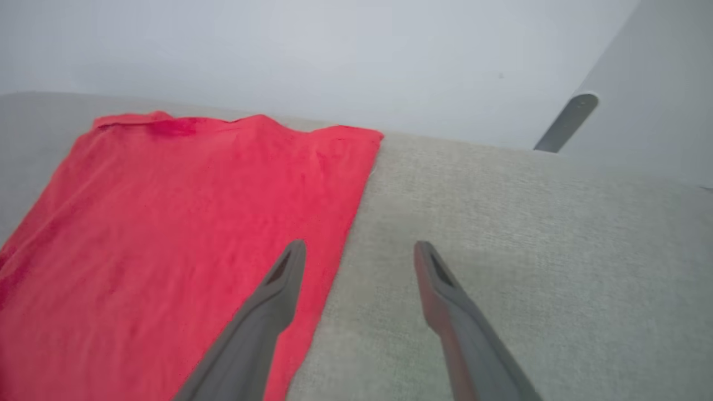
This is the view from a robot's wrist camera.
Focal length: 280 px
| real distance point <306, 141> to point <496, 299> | 22.9 cm |
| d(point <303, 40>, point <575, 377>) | 45.3 cm |
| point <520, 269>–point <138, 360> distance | 29.0 cm |
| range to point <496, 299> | 20.5 cm |
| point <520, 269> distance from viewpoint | 21.6 cm |
